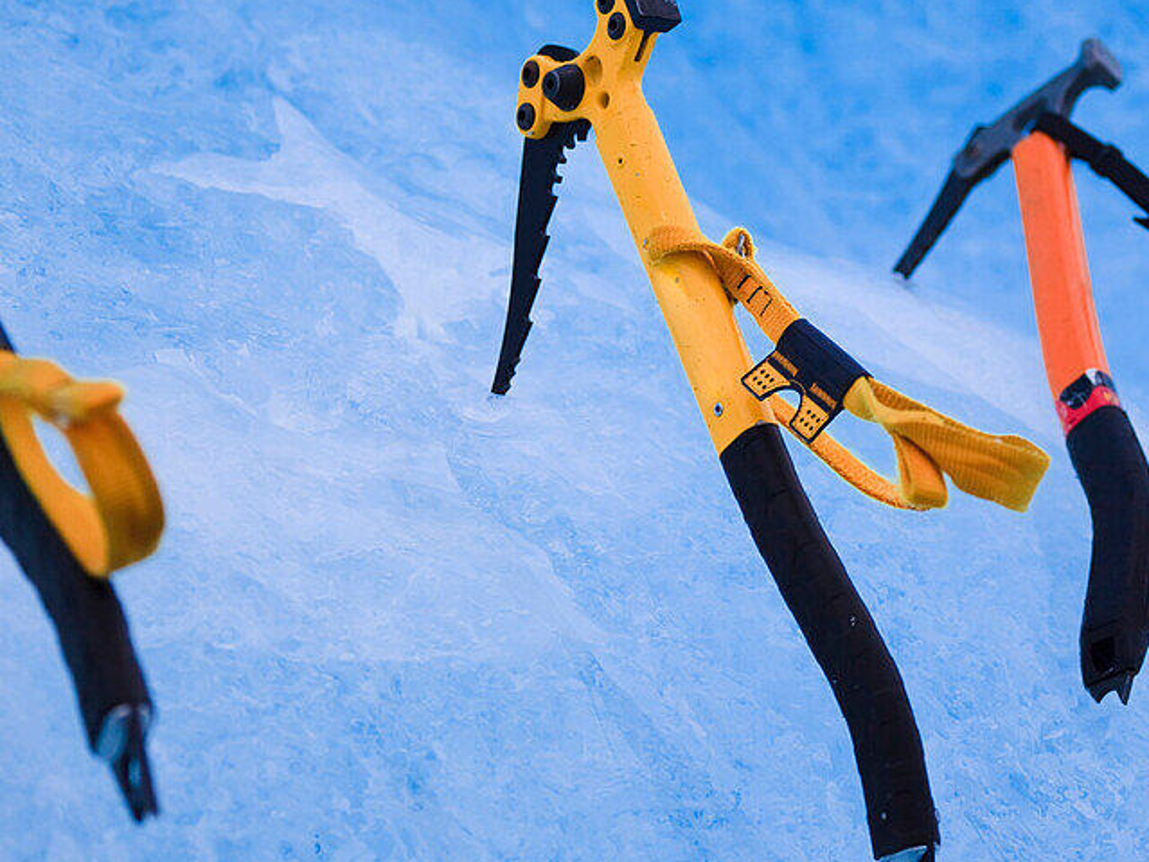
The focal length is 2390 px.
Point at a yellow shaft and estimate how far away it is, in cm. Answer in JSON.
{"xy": [655, 213], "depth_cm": 137.1}
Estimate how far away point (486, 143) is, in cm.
190.3
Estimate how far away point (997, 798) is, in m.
1.360
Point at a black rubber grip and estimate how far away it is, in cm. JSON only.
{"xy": [837, 637], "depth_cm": 120.2}
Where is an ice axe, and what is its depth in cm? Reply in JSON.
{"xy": [1072, 360], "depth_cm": 148.7}
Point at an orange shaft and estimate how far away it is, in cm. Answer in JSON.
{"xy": [1058, 278], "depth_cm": 152.7}
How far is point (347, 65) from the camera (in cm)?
192.0
